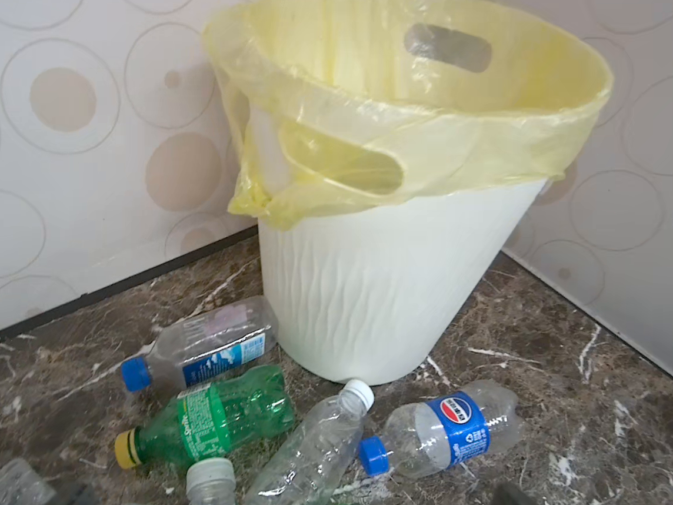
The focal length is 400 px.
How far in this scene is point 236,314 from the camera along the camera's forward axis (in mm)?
414

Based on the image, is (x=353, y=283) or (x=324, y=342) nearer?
(x=353, y=283)

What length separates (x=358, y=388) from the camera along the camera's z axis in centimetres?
40.0

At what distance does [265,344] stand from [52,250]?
276 mm

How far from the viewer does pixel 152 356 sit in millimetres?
370

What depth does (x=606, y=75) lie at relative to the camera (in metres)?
0.288

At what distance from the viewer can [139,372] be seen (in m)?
0.364

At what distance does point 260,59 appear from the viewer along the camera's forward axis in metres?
0.250

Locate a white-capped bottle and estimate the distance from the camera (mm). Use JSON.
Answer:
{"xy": [312, 459], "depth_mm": 329}

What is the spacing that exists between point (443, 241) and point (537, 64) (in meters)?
0.194

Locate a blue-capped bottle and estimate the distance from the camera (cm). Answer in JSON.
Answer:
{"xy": [202, 349], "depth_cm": 38.1}

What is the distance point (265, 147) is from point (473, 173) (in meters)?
0.137

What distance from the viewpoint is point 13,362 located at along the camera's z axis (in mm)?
385

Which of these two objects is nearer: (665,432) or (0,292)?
(0,292)

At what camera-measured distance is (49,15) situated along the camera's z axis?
327mm

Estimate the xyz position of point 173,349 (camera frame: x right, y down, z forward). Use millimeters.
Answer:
(-163, 91, 372)

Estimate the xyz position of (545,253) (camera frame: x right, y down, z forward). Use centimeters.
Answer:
(32.2, 0.4, 66.7)

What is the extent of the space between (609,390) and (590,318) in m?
0.115
